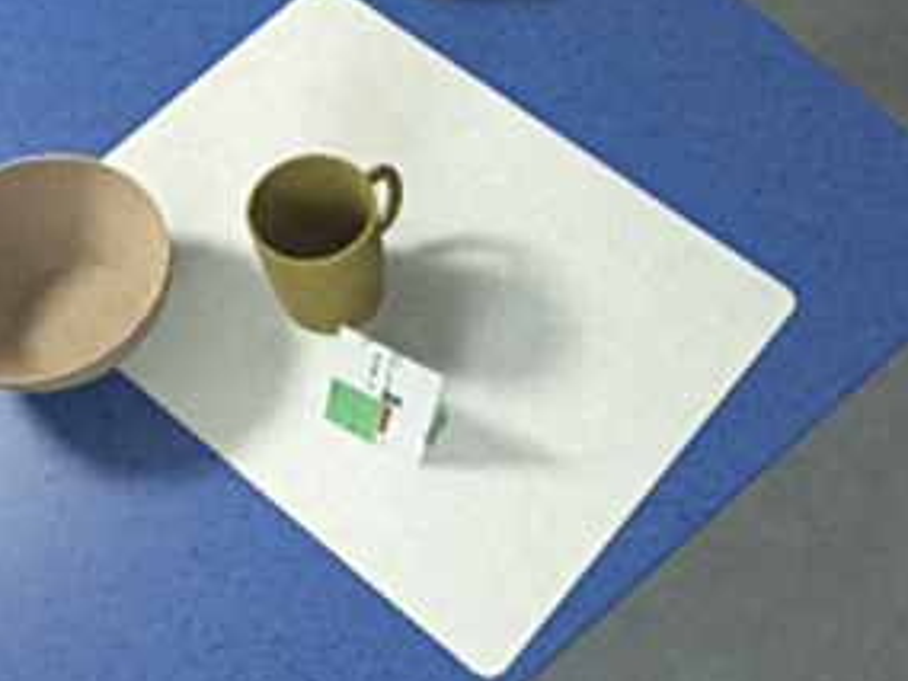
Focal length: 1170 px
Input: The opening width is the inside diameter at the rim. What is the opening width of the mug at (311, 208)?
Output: About 7.2 centimetres
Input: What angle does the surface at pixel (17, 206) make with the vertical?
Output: About 25 degrees
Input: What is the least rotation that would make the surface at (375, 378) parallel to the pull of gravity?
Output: About 29 degrees
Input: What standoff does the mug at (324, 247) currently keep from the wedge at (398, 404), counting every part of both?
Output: About 2.6 centimetres
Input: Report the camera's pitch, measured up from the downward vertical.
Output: About 26 degrees
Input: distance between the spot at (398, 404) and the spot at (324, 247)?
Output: About 14.3 centimetres
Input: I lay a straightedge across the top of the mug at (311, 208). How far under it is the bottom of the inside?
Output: About 9.4 centimetres
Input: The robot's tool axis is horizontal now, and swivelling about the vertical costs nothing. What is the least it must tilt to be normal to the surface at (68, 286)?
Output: About 89 degrees
